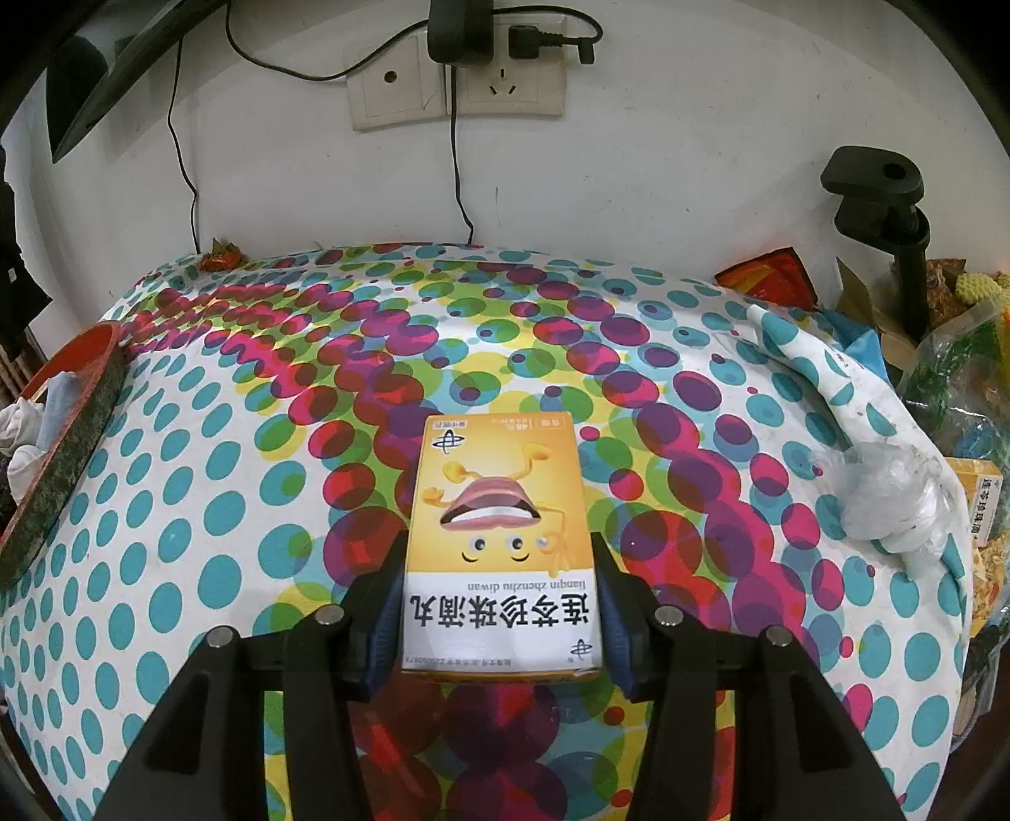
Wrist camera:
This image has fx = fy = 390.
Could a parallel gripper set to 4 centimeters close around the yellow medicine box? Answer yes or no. no
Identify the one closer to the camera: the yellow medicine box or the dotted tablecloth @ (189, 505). yellow medicine box
